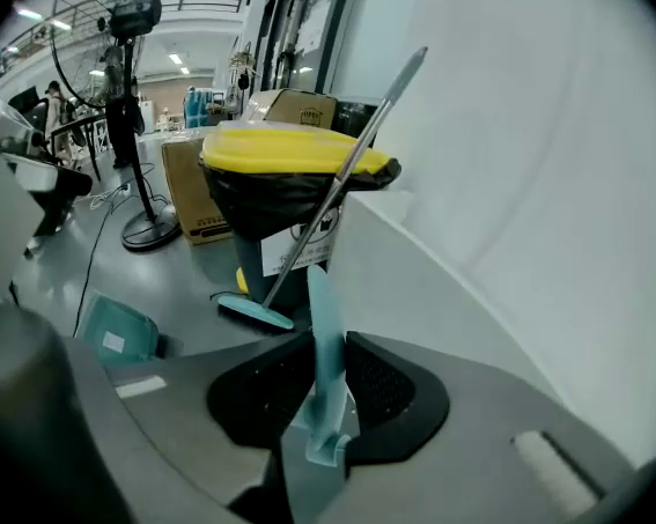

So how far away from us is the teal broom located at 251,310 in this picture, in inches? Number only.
19.6
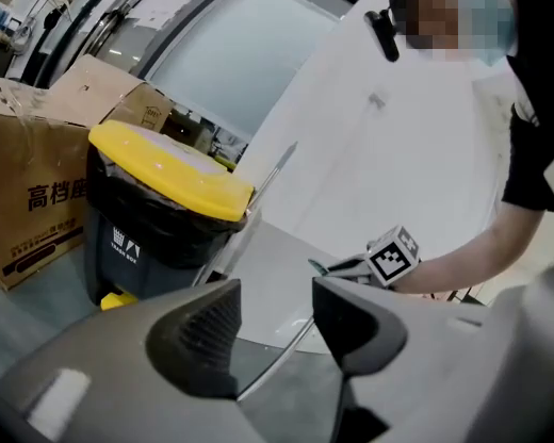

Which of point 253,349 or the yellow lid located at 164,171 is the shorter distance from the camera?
yellow lid located at 164,171
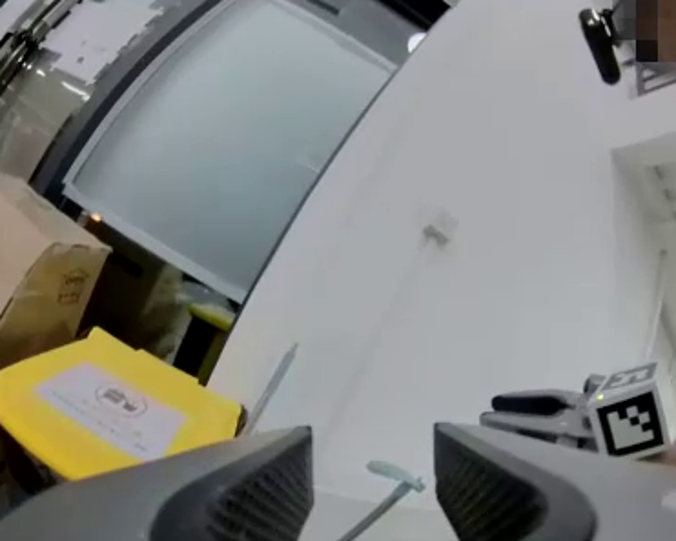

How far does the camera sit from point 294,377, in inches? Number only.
26.3
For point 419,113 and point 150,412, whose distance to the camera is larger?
point 419,113
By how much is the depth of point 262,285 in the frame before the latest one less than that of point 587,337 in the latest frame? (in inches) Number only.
18.5
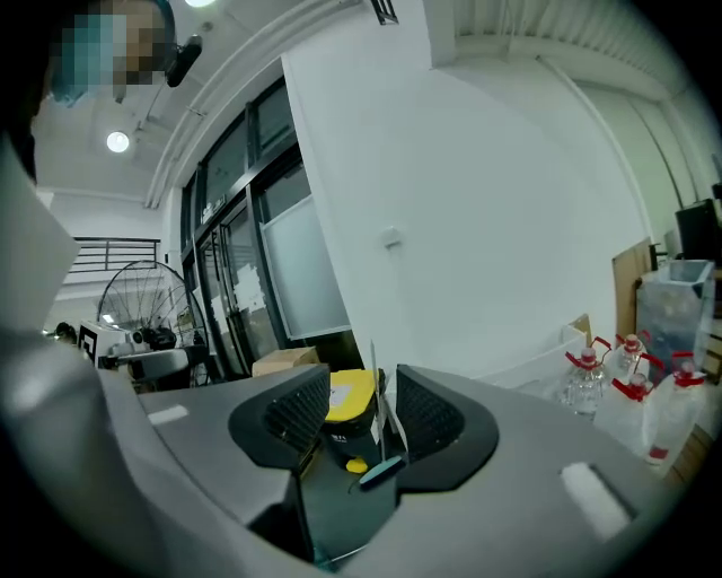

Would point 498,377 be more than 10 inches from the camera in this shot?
Yes.
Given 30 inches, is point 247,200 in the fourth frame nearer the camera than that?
No.
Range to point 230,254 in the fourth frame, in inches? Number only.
71.9
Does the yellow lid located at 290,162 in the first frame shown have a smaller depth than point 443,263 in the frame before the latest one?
Yes.
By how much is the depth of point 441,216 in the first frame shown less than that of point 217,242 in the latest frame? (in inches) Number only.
61.0
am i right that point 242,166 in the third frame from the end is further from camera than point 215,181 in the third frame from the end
Yes.
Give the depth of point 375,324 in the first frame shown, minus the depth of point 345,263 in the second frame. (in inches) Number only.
-3.3
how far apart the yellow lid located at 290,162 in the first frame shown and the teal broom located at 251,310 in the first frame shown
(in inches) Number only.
17.0
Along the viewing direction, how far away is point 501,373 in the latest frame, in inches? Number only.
21.9
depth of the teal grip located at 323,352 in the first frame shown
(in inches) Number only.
3.9
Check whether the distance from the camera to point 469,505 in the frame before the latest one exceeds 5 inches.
No.
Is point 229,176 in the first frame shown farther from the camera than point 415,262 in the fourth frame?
No.
